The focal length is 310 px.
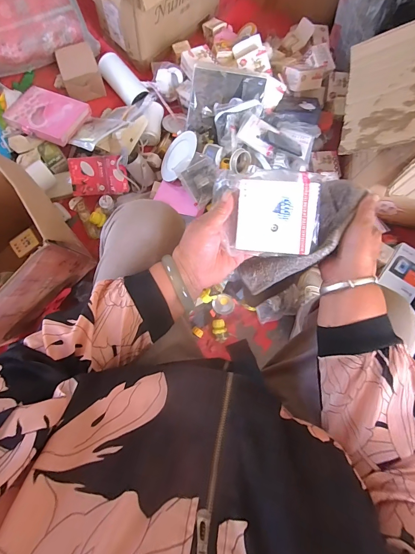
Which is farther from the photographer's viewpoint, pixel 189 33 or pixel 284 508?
pixel 189 33

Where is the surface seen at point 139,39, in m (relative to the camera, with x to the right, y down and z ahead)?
(-0.197, -0.684, 0.828)

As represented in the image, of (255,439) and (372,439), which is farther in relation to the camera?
(372,439)

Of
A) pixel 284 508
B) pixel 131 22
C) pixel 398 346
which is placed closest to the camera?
pixel 284 508

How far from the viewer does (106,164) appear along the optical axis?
0.804 meters

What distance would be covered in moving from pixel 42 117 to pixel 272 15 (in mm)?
840

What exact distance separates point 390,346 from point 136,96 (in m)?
0.924

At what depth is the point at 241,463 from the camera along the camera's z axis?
0.780ft

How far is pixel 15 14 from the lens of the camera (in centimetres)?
77.6

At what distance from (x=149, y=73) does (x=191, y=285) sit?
0.892 meters

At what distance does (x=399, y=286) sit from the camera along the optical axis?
84.0cm

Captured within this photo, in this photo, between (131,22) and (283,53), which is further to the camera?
(283,53)

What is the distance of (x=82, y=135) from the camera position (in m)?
0.802

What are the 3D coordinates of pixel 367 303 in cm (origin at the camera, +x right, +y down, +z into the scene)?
(17.7, 2.7, 36.2)

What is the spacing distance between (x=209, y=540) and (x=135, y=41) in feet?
3.518

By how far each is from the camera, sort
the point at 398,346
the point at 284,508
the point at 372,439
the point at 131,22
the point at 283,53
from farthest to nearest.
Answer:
1. the point at 283,53
2. the point at 131,22
3. the point at 398,346
4. the point at 372,439
5. the point at 284,508

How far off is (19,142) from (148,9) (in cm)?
49.5

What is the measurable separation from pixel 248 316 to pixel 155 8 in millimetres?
868

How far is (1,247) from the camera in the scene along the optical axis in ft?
2.546

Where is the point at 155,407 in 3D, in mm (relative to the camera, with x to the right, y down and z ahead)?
(-45, 109, 268)

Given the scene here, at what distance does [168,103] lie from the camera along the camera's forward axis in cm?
90.7

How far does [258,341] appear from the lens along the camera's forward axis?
85.7cm

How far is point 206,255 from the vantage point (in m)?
0.372
